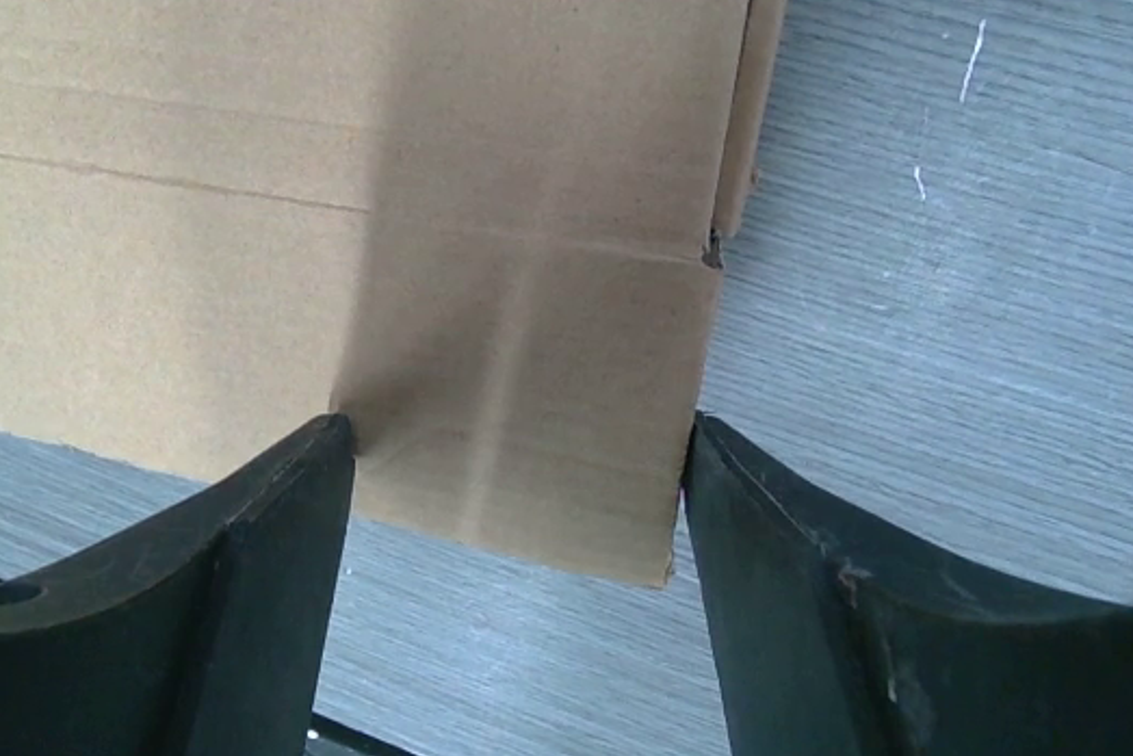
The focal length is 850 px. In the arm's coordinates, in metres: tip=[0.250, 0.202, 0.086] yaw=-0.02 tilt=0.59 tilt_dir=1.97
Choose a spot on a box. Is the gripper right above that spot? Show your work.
Box: pixel (261, 113)
Spot straight below the gripper: (508, 425)
Error right in the image: about -0.039 m
Error up in the image: about 0.053 m
Image right, in the arm's axes = (cos(yaw), sin(yaw)) = (cos(-0.02), sin(-0.02)) = (1.000, -0.020)
Image up, in the arm's axes = (-sin(yaw), cos(yaw)) = (0.020, 1.000)
Move = error right * image right + error up * image up = -0.039 * (1.000, -0.020) + 0.053 * (0.020, 1.000) = (-0.038, 0.054) m
New position = tip + move = (0.250, 0.202) + (-0.038, 0.054) = (0.212, 0.256) m
Distance to move = sqrt((-0.038)^2 + 0.054^2) = 0.066 m
Lined up (within 0.02 m)? 0.066 >= 0.02, so no
